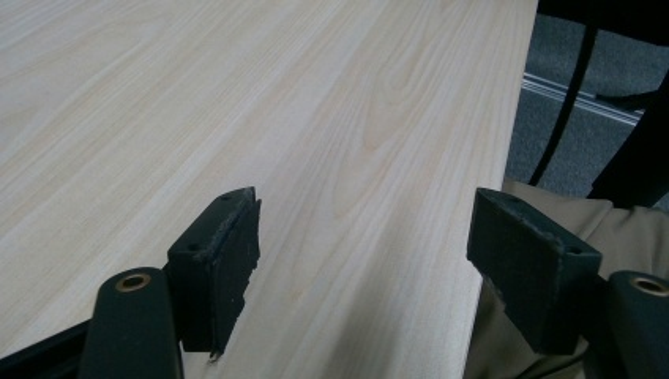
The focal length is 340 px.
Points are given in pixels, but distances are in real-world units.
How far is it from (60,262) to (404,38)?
0.228 meters

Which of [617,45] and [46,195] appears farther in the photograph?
[617,45]

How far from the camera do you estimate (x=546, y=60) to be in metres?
1.282

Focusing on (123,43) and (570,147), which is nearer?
(123,43)

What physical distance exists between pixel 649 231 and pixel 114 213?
0.357 metres

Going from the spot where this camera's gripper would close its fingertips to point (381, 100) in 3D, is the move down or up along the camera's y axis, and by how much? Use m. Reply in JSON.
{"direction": "up", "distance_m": 0.060}

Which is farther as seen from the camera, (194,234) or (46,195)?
(46,195)

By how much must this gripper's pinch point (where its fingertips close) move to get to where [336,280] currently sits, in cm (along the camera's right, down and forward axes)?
(-0.9, 3.0, 2.8)

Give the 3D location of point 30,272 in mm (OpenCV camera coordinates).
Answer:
(-120, 33, 134)

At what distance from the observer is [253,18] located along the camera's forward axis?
23.4 centimetres

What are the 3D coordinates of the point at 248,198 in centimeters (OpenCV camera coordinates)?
(-2.3, 0.2, 9.3)

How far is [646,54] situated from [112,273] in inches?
73.77

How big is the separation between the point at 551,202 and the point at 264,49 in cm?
25.8

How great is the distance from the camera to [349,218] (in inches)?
6.17

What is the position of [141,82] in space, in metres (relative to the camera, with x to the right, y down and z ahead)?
(-0.110, -0.061, 0.194)

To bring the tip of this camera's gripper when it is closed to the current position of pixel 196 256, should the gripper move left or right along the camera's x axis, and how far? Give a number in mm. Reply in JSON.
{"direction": "left", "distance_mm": 36}

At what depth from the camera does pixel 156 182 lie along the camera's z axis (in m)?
0.160

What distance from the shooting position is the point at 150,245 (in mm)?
144

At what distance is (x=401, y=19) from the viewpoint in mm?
246

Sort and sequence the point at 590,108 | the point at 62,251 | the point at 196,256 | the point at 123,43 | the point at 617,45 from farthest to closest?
the point at 617,45 → the point at 590,108 → the point at 123,43 → the point at 62,251 → the point at 196,256

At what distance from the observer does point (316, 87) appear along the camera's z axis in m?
0.202

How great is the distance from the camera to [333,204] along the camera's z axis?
16.0cm

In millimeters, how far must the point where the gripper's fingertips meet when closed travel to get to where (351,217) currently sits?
44

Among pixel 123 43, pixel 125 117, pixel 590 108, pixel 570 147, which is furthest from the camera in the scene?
pixel 590 108

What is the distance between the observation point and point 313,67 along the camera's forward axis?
211mm

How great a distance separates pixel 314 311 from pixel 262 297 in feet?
0.070
